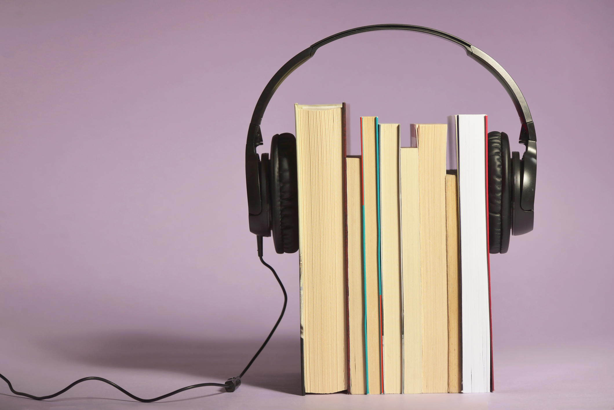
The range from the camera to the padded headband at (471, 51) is 0.602 m.
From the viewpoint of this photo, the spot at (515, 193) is 0.601 m away.
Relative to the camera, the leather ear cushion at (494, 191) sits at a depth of 0.608 m.
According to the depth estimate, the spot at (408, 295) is 0.612 m from the camera.
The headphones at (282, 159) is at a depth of 0.608 m.
